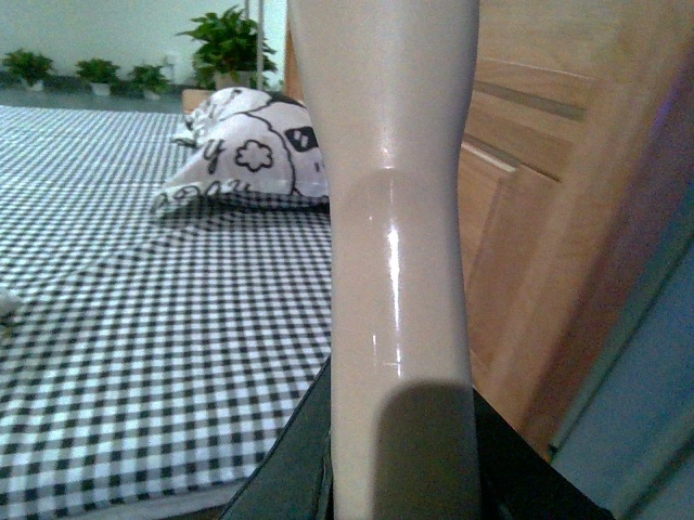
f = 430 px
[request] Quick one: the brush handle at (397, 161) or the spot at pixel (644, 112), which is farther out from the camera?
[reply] The spot at pixel (644, 112).
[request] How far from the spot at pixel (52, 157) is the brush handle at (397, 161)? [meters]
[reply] 1.214 m.
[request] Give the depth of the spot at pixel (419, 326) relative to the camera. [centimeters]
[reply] 7.1 cm.
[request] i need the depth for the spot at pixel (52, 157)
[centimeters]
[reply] 102.9 cm.
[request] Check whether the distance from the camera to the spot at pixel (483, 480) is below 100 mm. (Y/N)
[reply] Y.
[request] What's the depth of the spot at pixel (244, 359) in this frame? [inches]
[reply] 20.7 in.
